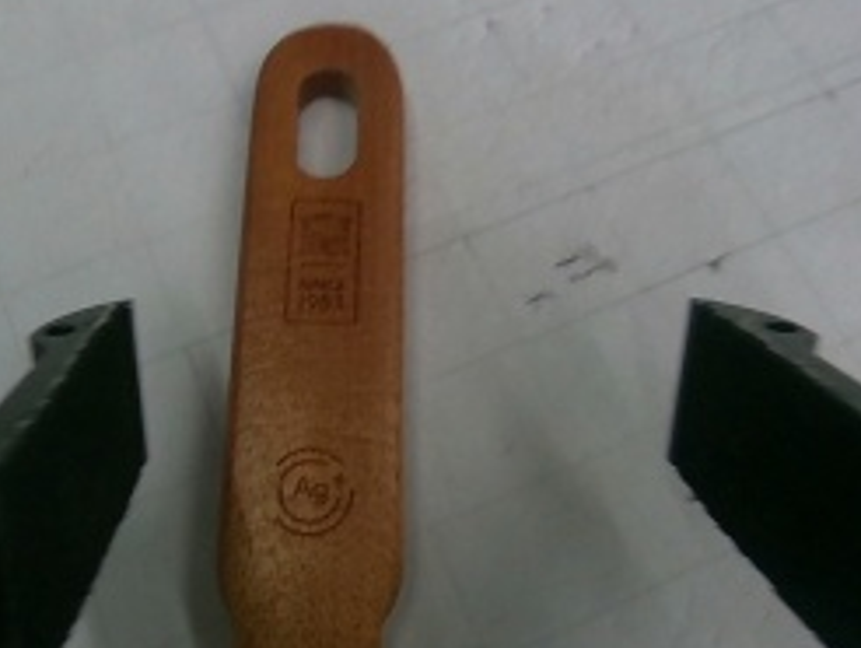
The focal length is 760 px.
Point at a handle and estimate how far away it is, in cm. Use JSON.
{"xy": [309, 516], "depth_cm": 10.1}
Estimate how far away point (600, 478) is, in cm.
11.0
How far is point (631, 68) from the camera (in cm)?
13.3
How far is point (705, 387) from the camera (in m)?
0.085
